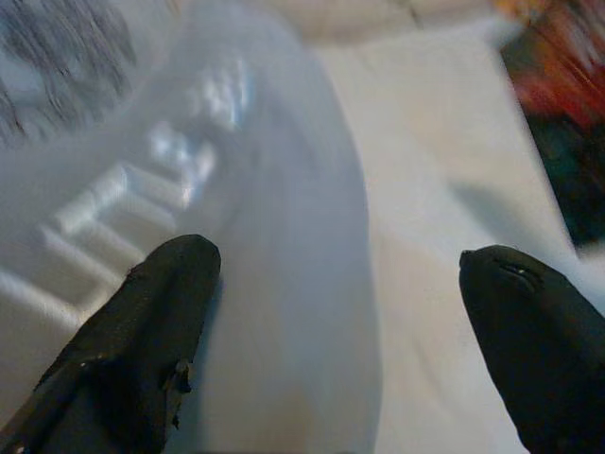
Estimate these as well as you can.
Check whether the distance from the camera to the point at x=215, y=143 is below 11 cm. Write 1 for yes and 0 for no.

0

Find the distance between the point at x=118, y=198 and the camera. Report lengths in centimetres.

12.3 cm

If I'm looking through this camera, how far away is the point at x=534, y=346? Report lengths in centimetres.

7.2 cm

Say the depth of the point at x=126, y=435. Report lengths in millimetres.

63 mm

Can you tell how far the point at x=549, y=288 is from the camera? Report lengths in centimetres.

7.4 cm

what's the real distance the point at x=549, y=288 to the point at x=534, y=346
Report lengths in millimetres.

12 mm

